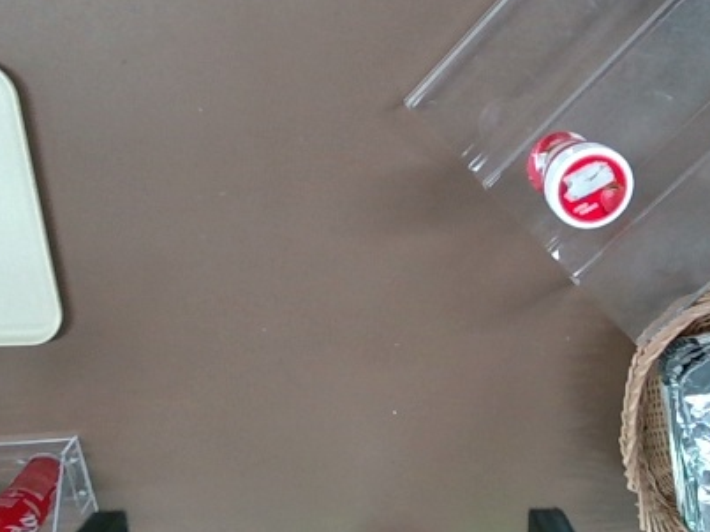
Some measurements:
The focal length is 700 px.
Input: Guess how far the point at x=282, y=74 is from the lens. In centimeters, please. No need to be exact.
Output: 59 cm.
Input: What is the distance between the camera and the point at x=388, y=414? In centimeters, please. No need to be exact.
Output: 69 cm.
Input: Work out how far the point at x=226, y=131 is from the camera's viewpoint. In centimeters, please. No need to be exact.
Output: 60 cm.
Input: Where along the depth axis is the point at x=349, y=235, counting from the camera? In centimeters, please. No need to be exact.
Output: 63 cm.
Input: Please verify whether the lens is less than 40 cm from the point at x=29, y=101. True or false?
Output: False.
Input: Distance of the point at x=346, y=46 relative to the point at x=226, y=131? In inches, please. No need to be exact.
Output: 5 in.
